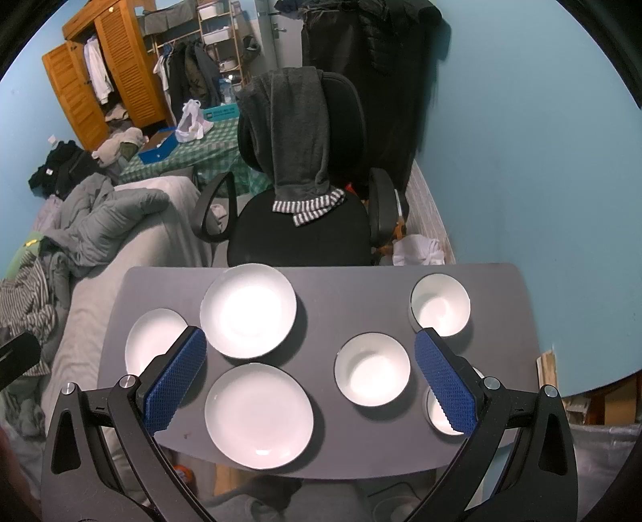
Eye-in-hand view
I want to know how far pixel (501,153) is from the camera. (in cm)
41.9 cm
What's the camera depth reading for pixel (210,122)? (in cm)
142.4 cm
is pixel (191,428) further away than 62 cm from cam
no
what is distance of pixel (267,161) to the camera
(in cm)
78.4 cm
